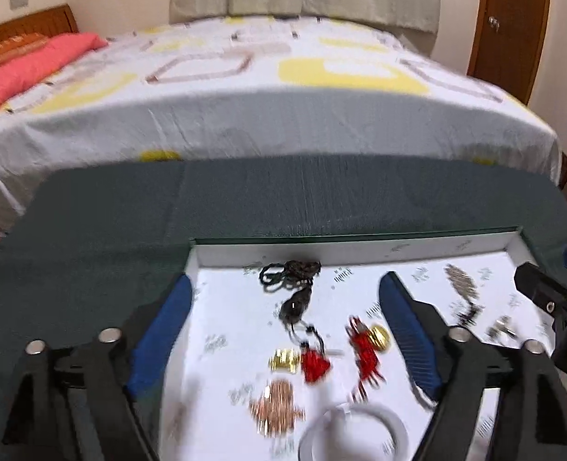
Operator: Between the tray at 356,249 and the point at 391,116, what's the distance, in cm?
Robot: Estimated: 26.5 cm.
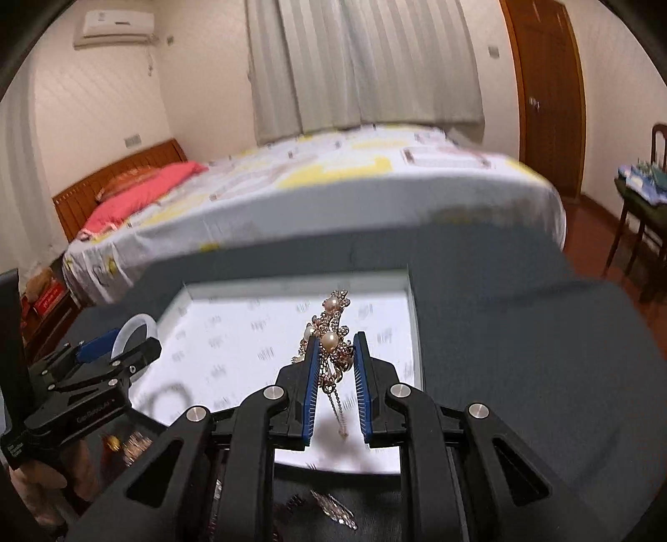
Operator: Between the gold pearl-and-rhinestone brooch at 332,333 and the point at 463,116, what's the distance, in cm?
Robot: Estimated: 191.9 cm.
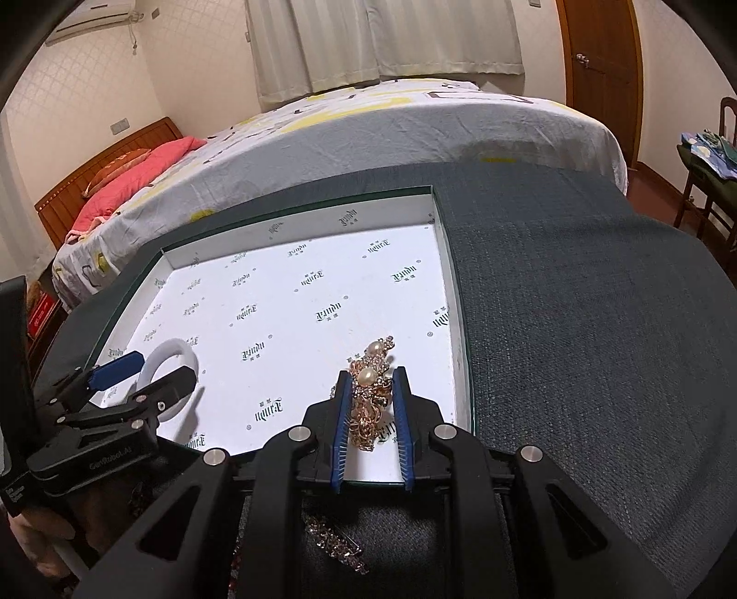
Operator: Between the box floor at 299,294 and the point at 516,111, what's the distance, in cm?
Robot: Estimated: 42.7 cm.
